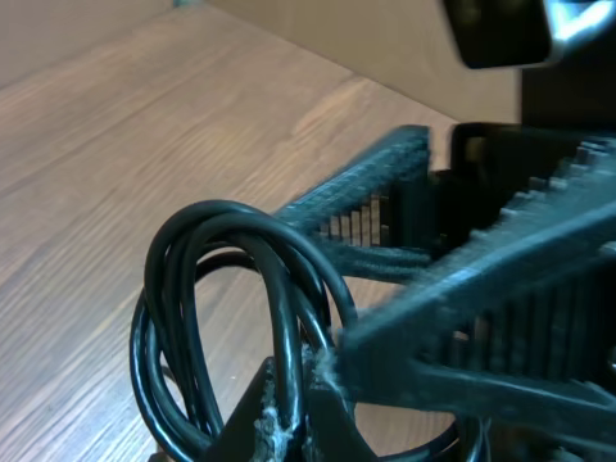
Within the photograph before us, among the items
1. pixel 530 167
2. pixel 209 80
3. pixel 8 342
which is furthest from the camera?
pixel 209 80

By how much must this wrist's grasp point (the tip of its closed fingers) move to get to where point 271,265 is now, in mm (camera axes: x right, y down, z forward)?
(-6, -26, 5)

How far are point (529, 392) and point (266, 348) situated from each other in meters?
0.38

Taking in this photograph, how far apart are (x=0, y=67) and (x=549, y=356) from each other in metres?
0.73

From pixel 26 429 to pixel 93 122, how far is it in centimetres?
40.6

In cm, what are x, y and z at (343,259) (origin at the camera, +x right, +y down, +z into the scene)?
(1.2, 1.0, 15.0)

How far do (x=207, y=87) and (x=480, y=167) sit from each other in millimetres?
620

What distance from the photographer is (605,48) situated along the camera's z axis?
12.0cm

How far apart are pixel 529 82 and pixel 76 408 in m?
0.41

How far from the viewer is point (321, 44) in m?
0.81

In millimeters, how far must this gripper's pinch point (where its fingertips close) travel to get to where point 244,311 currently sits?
370

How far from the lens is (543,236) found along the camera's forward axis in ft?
0.24

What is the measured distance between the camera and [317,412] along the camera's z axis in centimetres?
6.8

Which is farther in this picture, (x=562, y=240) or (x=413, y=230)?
(x=413, y=230)

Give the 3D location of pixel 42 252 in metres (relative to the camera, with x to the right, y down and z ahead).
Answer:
(-0.290, 0.023, 0.446)

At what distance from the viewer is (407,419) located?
0.42 m

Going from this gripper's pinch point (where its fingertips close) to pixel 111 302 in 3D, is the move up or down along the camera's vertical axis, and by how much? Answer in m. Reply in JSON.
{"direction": "down", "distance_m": 0.041}

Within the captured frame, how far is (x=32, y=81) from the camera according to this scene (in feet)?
1.99

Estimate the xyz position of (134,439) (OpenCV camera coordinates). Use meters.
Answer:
(-0.152, 0.182, 0.358)

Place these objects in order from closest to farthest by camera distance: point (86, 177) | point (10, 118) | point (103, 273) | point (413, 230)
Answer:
1. point (413, 230)
2. point (103, 273)
3. point (86, 177)
4. point (10, 118)

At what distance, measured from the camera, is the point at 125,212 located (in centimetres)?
50.0

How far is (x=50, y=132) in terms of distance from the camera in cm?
55.3

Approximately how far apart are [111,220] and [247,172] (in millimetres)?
190

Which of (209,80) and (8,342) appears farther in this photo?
(209,80)

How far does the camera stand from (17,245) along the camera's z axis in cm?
44.4

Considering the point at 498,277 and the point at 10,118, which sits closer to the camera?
the point at 498,277

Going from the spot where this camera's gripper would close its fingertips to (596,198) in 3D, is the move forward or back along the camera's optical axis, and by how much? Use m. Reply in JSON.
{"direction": "back", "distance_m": 0.020}
